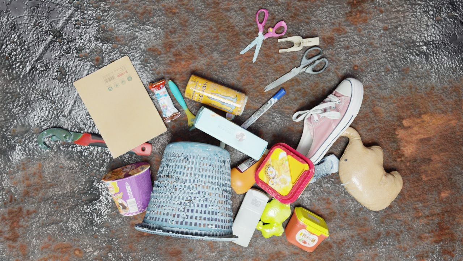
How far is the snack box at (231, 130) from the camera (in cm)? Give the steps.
Opposite edges: (195, 115), (263, 151)
Physical size parallel to the image plane ≈ 18.2 cm
Size in the image = √((263 − 195)² + (151 − 115)²) = 77 px
Focal length ≈ 330 px
Depth = focal length × physical size ÷ size in the image = 330 × 18.2 ÷ 77 = 78.0 cm
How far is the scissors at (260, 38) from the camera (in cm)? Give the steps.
Opposite edges: (268, 11), (240, 53)
Physical size parallel to the image plane ≈ 12.5 cm
Size in the image = √((268 − 240)² + (53 − 11)²) = 50 px
Depth = focal length × physical size ÷ size in the image = 330 × 12.5 ÷ 50 = 82.5 cm
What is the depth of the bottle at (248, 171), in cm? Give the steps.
Opposite edges: (230, 173), (268, 151)
Physical size parallel to the image plane ≈ 10.9 cm
Size in the image = √((268 − 230)² + (173 − 151)²) = 44 px
Depth = focal length × physical size ÷ size in the image = 330 × 10.9 ÷ 44 = 81.8 cm
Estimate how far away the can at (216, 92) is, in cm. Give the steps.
Opposite edges: (186, 84), (244, 106)
Physical size parallel to the image plane ≈ 15.0 cm
Size in the image = √((244 − 186)² + (106 − 84)²) = 62 px
Depth = focal length × physical size ÷ size in the image = 330 × 15.0 ÷ 62 = 79.8 cm
